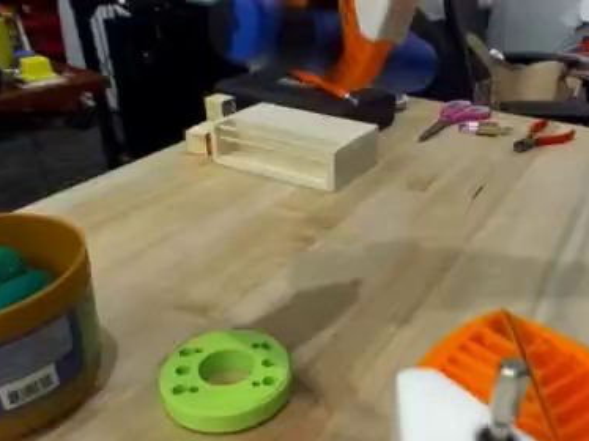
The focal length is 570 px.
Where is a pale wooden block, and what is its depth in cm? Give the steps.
Location: (290, 145)
Endpoints: (212, 130), (376, 163)
Span in the image = √((376 − 212)² + (163 − 130)²) = 167 px
Actual span ≈ 21.4 cm
Depth = focal length × actual span ÷ span in the image = 570 × 21.4 ÷ 167 = 73.0 cm
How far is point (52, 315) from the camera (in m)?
0.330
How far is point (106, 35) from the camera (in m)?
2.000
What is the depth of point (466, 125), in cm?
88.6
